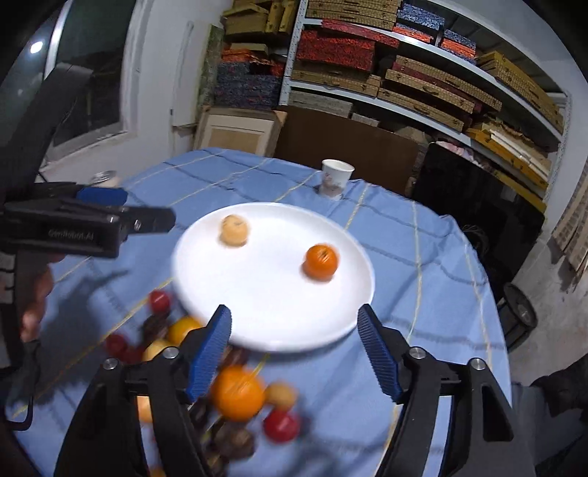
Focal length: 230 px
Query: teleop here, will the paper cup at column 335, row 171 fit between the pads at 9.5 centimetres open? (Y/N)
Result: Y
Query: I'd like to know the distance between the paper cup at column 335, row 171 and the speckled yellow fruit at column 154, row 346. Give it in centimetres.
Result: 46.3 centimetres
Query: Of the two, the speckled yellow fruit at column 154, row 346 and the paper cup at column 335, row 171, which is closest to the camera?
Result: The speckled yellow fruit
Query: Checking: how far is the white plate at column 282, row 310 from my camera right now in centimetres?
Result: 25.6 centimetres
